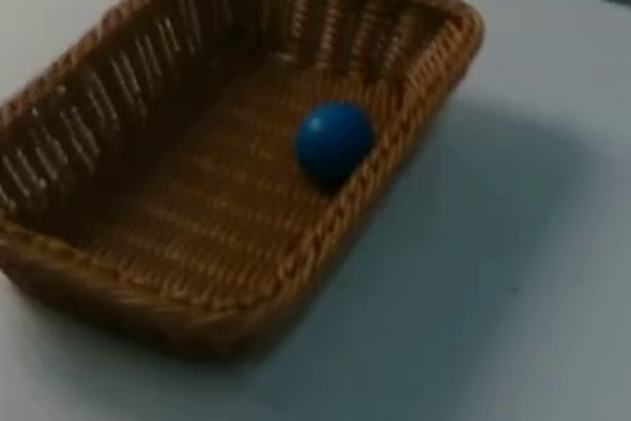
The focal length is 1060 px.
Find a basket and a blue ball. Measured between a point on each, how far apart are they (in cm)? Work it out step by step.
Basket: at (135, 189), depth ≈ 59.2 cm
Blue ball: at (338, 133), depth ≈ 56.8 cm
Offset across the image ≈ 11.3 cm
Depth offset = 59.2 − 56.8 = 2.4 cm
Total distance = √(offset across the image² + depth offset²) = √(11.3² + 2.4²) = 11.6 cm
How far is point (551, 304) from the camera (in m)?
0.539
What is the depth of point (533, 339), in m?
0.523
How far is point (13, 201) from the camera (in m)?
0.557
